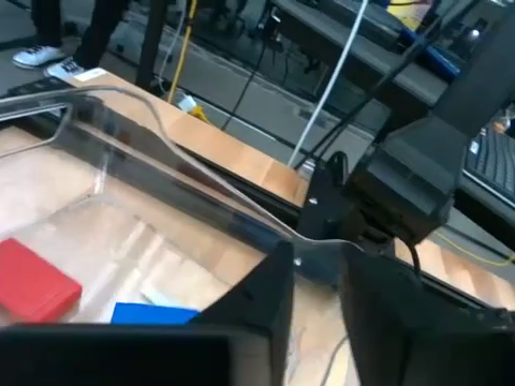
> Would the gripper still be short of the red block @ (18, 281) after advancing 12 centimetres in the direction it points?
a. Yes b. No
b
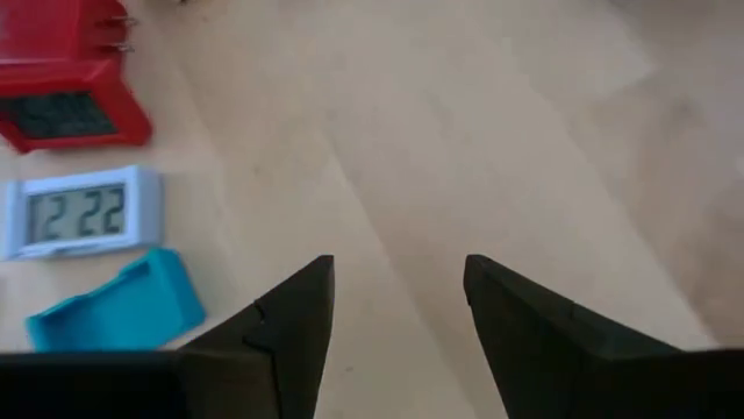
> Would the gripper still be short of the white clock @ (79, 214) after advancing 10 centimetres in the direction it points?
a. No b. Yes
a
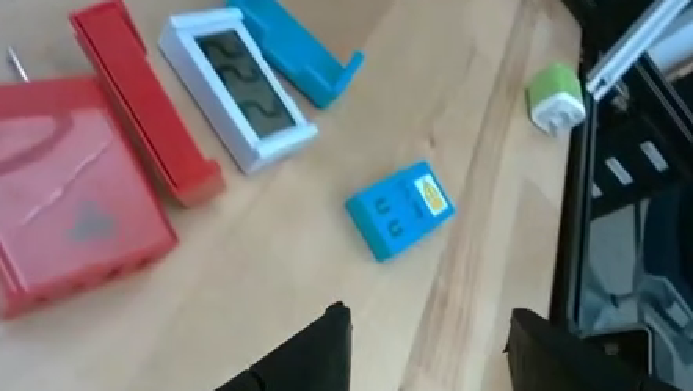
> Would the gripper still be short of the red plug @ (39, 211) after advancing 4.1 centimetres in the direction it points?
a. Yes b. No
b
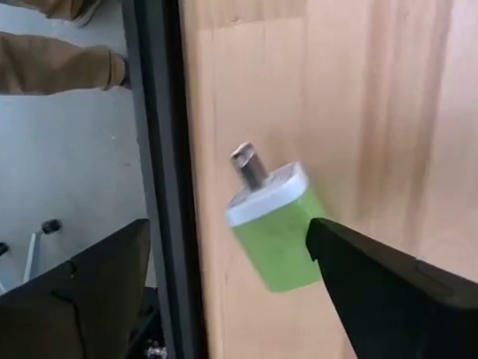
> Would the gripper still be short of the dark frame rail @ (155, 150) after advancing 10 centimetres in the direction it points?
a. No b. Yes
a
